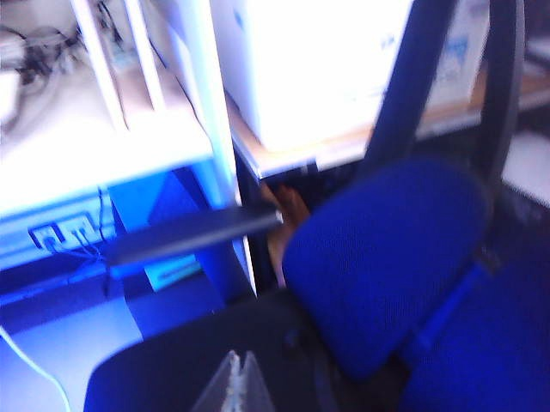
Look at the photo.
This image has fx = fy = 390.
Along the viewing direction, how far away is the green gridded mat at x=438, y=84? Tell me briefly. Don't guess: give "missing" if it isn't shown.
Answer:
missing
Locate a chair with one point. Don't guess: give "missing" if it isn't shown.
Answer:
x=379, y=257
